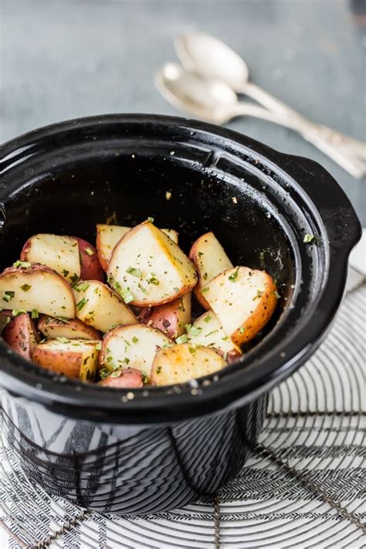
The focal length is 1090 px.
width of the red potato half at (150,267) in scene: 4.3 cm
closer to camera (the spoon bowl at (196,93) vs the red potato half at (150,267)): the red potato half
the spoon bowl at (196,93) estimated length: 6.9 cm
